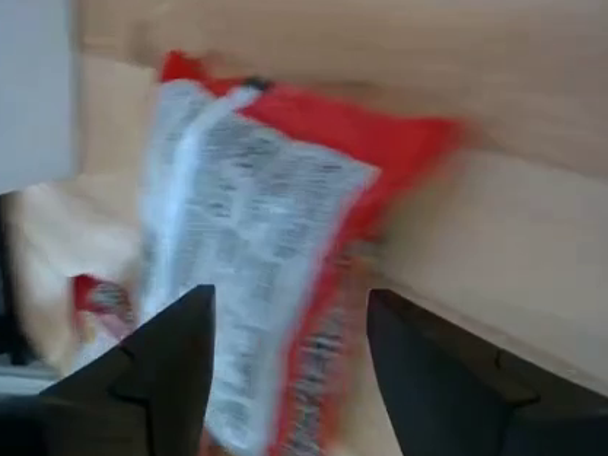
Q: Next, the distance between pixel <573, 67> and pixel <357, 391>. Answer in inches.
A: 4.7 inches.
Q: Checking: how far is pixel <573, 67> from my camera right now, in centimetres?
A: 10.6 centimetres.
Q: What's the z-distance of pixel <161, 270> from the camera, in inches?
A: 6.3 inches.
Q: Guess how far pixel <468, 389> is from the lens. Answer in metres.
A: 0.069 metres.
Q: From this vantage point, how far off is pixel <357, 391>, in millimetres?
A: 172 millimetres.
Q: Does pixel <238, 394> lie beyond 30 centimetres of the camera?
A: No.
